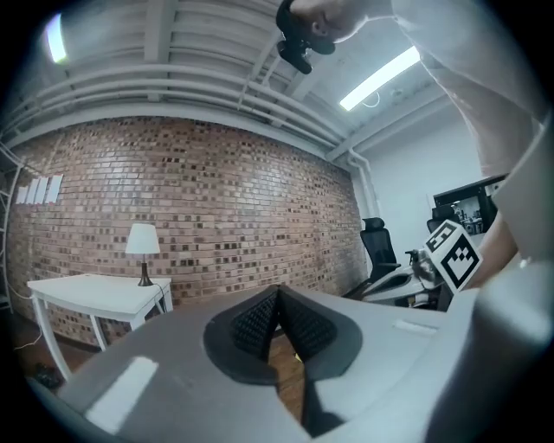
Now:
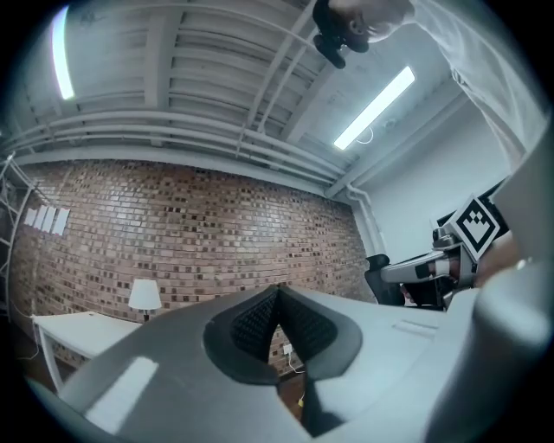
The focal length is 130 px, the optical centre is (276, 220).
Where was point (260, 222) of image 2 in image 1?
[260, 176]
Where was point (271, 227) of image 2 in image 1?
[271, 182]
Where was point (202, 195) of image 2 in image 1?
[201, 146]
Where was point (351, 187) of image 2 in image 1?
[352, 151]
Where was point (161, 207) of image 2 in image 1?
[159, 158]
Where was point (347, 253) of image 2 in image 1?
[343, 217]
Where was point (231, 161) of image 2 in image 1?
[231, 115]
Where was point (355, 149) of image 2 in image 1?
[360, 112]
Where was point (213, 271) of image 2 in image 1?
[213, 220]
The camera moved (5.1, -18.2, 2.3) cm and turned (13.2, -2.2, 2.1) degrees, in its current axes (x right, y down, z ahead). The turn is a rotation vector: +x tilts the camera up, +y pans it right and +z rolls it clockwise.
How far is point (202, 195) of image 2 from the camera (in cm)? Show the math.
In image 1: (201, 146)
Lens distortion: too large to triangulate
Depth ~ 126.2 cm
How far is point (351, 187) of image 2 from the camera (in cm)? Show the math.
In image 1: (352, 151)
Lens distortion: too large to triangulate
Depth ~ 194.1 cm
